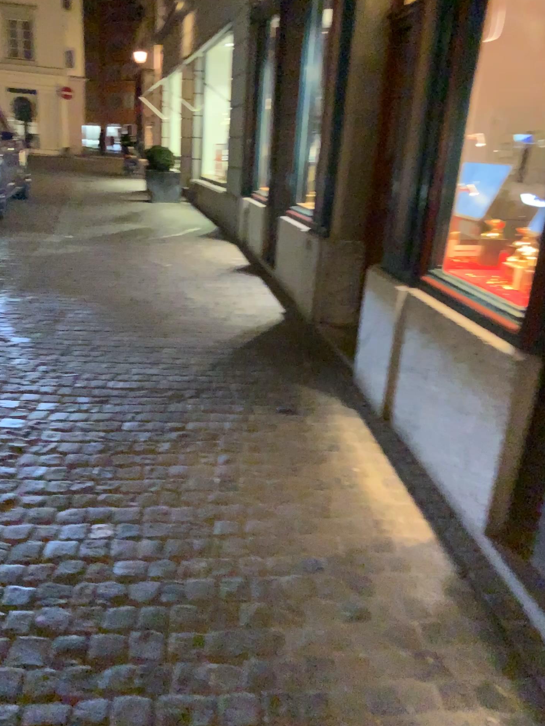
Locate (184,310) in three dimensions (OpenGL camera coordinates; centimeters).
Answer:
(-71, 42, -490)

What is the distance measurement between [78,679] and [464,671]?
1.06 meters

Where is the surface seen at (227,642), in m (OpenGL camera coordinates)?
(-0.13, -0.80, -1.76)

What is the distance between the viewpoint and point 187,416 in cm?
315

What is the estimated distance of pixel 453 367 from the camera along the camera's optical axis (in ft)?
8.38

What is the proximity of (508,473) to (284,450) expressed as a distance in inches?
41.9

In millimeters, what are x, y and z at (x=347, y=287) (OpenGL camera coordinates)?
(573, 575, -4617)

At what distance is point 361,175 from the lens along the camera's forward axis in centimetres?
443

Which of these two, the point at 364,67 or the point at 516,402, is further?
the point at 364,67

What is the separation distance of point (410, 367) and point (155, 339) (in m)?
1.94

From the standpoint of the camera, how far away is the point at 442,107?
277cm

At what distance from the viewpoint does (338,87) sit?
4.43m

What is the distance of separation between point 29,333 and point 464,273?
2.86 m

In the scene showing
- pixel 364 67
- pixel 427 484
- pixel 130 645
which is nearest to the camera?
pixel 130 645

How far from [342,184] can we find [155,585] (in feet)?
11.0

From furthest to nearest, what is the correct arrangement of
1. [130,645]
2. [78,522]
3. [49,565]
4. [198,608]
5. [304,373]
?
[304,373]
[78,522]
[49,565]
[198,608]
[130,645]

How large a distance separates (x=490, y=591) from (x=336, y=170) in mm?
3334

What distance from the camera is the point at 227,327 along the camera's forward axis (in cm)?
455

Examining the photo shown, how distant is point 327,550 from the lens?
217 centimetres

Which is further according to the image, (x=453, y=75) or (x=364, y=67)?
(x=364, y=67)

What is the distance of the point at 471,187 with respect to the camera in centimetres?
280

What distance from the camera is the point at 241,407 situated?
3279mm

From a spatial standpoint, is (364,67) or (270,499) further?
(364,67)
